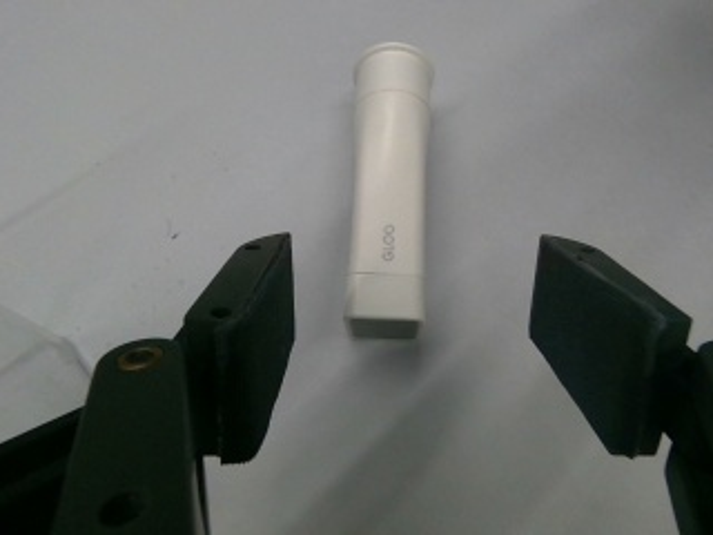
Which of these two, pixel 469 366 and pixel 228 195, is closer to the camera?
pixel 469 366

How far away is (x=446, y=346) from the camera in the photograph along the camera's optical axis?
0.132m

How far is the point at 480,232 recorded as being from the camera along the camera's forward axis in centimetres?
14.7

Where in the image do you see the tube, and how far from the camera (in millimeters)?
(391, 253), 123 millimeters

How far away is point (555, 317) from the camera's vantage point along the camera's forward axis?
0.310 feet

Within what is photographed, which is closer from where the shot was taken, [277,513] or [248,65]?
[277,513]

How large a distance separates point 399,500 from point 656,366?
0.071 meters

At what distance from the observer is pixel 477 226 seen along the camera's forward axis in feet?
0.486

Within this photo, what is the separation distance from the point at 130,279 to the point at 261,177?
0.050 m

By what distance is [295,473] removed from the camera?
4.72 inches

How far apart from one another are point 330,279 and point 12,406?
3.51 inches

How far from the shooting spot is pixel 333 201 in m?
0.154

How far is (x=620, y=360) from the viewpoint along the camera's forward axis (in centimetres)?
7.6

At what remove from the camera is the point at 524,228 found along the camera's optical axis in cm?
14.7

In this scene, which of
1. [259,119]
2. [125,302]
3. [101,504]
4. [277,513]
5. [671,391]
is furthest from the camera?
[259,119]

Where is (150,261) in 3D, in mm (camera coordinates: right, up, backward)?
(-61, 2, -147)

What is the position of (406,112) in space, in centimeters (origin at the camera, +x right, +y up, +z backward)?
(1.5, 4.5, -14.1)

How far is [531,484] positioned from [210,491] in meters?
0.078
